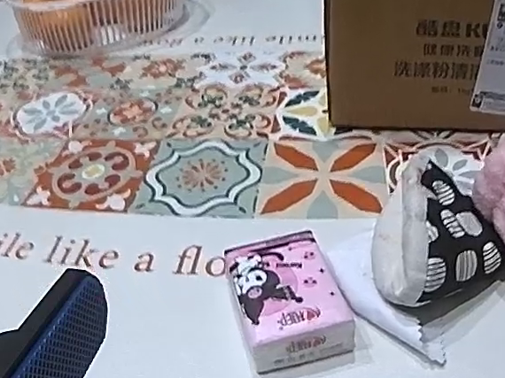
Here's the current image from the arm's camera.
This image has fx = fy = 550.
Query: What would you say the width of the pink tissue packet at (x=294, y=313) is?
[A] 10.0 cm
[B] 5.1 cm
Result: [B]
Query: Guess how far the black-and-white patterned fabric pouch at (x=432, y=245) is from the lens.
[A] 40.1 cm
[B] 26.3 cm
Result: [B]
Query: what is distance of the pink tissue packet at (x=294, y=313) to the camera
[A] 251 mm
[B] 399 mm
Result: [A]
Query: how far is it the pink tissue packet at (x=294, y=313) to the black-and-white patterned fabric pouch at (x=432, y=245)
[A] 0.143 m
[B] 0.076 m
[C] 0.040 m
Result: [B]
